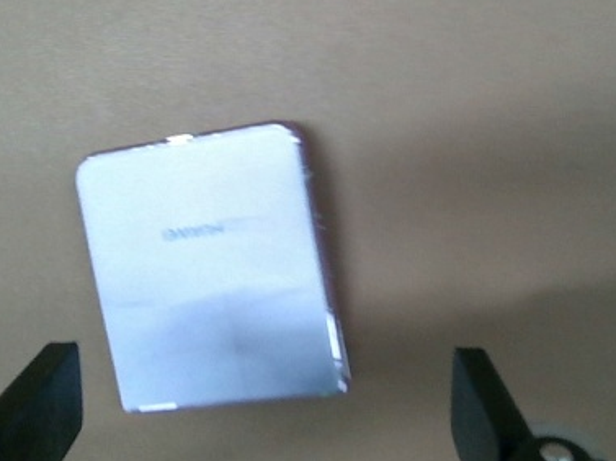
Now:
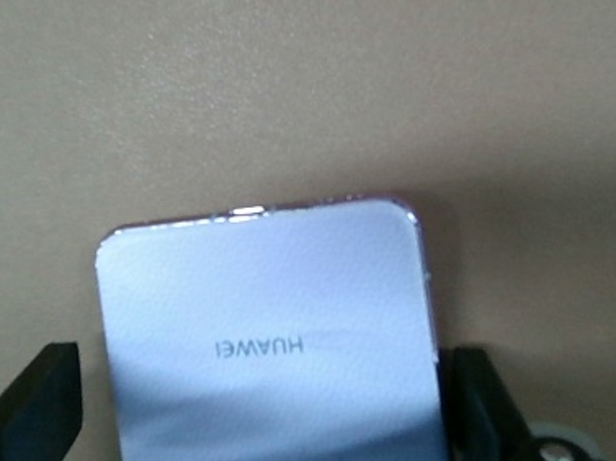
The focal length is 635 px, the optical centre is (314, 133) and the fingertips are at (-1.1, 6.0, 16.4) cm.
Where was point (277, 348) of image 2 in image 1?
[205, 232]
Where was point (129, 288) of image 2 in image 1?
[101, 197]
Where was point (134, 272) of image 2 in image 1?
[103, 185]
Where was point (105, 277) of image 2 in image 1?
[83, 189]
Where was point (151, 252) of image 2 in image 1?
[114, 170]
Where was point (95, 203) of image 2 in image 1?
[74, 140]
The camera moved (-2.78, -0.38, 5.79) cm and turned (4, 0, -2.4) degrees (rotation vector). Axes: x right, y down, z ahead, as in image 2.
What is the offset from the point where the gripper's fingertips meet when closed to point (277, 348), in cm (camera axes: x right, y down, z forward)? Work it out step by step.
In image 1: (205, 232)
Lens distortion: small
Without the rotation = (205, 232) rotated by (-4, 0, 2.4) degrees = (199, 273)
Parallax in x = 199 - 277 = -78 px
Pixels from centre = 199 - 314 = -115 px
Depth = (focal length · move right - pixels from centre · move ahead) / parallax = (635 · (-2.78) - (-115) · 5.79) / (-78) = (-1765.3 - (-665.85)) / (-78) = -1099.45 / (-78) = 14.1 cm
Right of the camera = (x - centre x) · depth / focal length = (277 - 314) · 14.1 / 635 = -0.8 cm
Down from the camera = (y - centre y) · depth / focal length = (348 - 133) · 14.1 / 635 = 4.8 cm
Offset = (right, down, depth) - fingertips = (-0.8, 4.8, 14.1) - (-1.1, 6.0, 16.4) = (0.3, -1.2, -2.3) cm
Between the fingers? maybe
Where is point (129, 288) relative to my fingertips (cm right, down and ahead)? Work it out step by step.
In image 1: (101, 197)
Lens distortion: small
Without the rotation = (101, 197) rotated by (-4, 0, 2.4) degrees = (96, 233)
Parallax in y = 233 - 288 = -55 px
Pixels from centre = 233 - 133 = 100 px
Depth = (focal length · move down - pixels from centre · move ahead) / parallax = (635 · (-0.38) - 100 · 5.79) / (-55) = (-241.3 - 579) / (-55) = -820.3 / (-55) = 14.9 cm
Right of the camera = (x - centre x) · depth / focal length = (129 - 314) · 14.9 / 635 = -4.3 cm
Down from the camera = (y - centre y) · depth / focal length = (288 - 133) · 14.9 / 635 = 3.6 cm
Offset = (right, down, depth) - fingertips = (-4.3, 3.6, 14.9) - (-1.1, 6.0, 16.4) = (-3.2, -2.4, -1.5) cm
Between the fingers? no
